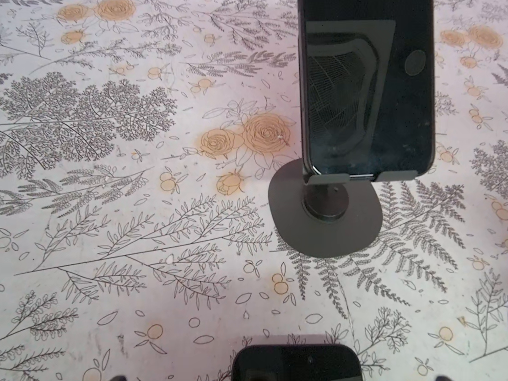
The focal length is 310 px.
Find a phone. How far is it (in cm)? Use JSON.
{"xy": [366, 57], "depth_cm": 15.3}
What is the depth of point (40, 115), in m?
0.241
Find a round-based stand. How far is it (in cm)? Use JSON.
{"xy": [326, 217], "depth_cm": 21.4}
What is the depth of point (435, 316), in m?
0.190
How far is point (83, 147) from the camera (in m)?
0.230
